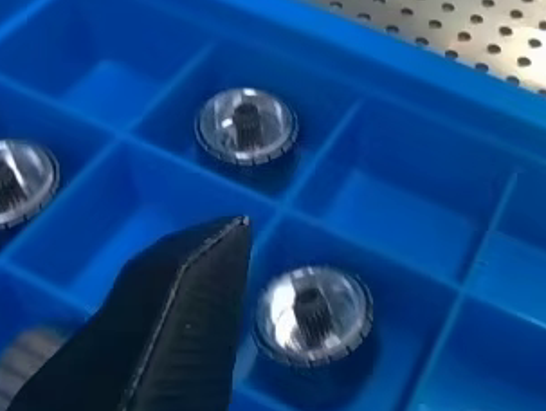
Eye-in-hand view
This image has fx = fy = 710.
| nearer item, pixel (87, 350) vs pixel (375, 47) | Pixel (87, 350). |
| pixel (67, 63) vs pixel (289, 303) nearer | Pixel (289, 303). |
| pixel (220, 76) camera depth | 0.252 meters. |
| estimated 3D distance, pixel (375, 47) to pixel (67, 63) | 0.112 meters. |
